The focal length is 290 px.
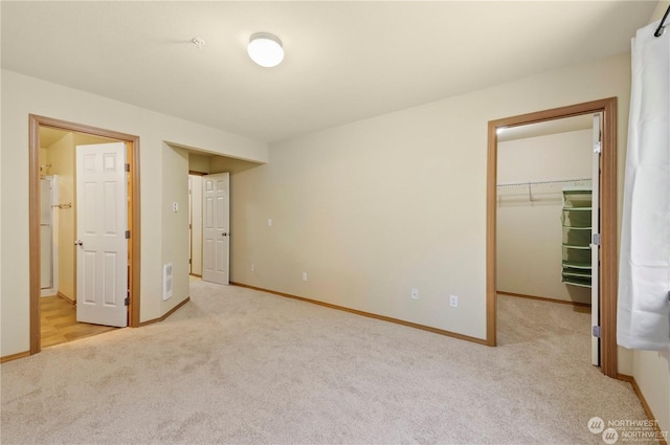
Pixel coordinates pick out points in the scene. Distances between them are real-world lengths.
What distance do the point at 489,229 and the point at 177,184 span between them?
3.81 metres

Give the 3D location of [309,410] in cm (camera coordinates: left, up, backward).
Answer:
(16, -120, -182)

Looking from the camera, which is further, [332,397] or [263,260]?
[263,260]

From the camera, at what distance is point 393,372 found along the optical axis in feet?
7.47

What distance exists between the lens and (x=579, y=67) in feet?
7.62

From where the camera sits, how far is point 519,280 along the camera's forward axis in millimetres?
4578

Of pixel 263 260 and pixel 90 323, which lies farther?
pixel 263 260

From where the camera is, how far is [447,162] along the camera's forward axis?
3000 mm

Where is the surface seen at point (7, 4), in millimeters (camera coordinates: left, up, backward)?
(1870, 1245, -1632)

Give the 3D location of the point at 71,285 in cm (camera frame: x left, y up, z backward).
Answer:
(373, -89, -404)

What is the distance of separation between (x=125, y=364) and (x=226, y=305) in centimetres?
167

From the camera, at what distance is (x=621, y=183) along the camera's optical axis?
7.07 feet

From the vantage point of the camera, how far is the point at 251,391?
6.64ft

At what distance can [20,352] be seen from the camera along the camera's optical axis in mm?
2457

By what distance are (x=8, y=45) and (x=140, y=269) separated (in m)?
2.17

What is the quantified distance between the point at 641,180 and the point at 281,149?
13.4 ft

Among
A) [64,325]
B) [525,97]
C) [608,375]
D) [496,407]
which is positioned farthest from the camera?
[64,325]

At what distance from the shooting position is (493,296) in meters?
2.74

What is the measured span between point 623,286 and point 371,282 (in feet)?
7.80

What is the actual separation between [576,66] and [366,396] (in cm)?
305

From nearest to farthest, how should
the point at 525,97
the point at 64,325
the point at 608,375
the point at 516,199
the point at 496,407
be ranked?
1. the point at 496,407
2. the point at 608,375
3. the point at 525,97
4. the point at 64,325
5. the point at 516,199

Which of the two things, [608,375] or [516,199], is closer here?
[608,375]

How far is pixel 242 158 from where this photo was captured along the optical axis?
4379 mm
